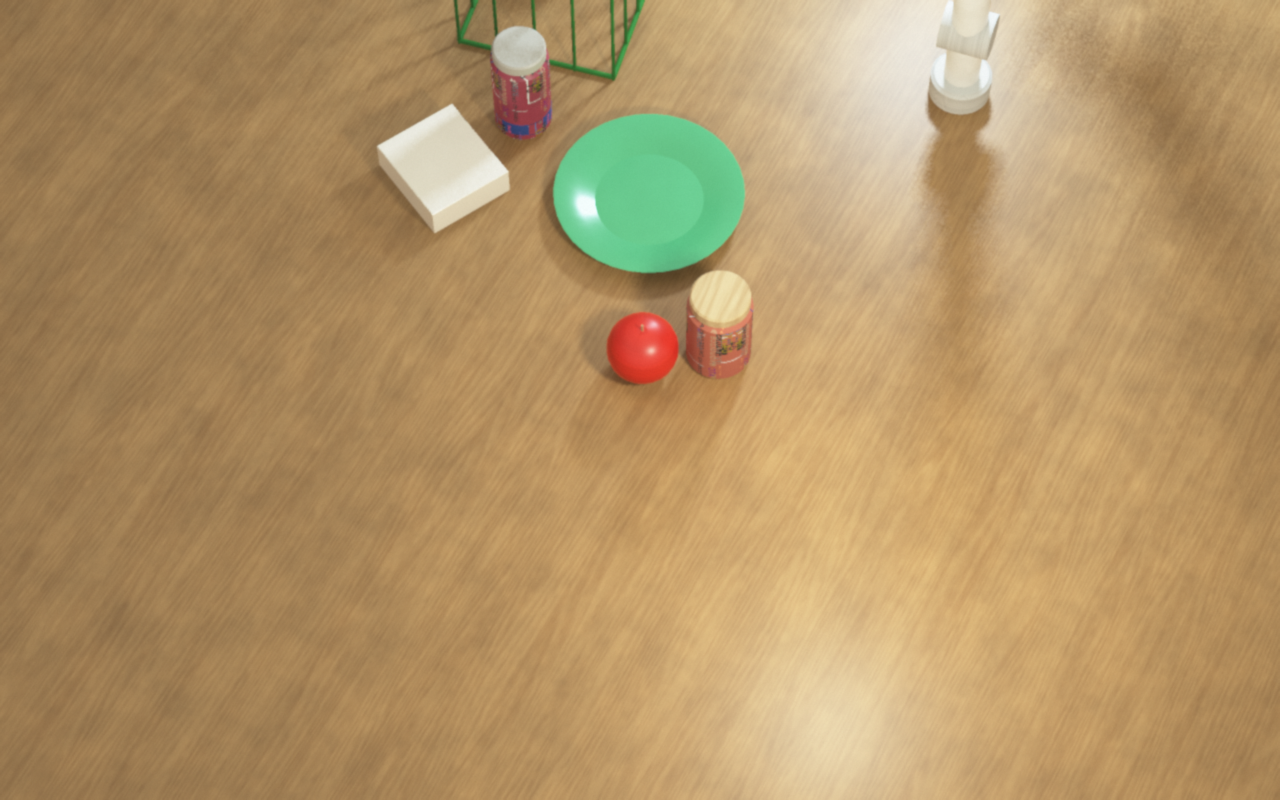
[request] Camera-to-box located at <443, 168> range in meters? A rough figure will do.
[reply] 3.2 m from the camera.
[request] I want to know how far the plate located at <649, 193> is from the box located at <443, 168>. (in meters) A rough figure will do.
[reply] Somewhere around 0.2 m.
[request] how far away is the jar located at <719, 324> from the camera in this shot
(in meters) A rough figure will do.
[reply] The camera is 3.0 m from the jar located at <719, 324>.
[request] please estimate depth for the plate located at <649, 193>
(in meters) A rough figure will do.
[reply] 3.2 m, roughly.
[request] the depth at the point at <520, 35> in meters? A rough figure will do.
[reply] Close to 3.1 m.
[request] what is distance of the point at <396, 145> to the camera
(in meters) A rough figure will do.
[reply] That's 3.2 m.
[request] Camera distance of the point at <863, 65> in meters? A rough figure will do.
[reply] Close to 3.3 m.
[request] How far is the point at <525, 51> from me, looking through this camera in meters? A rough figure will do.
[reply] 3.1 m, roughly.
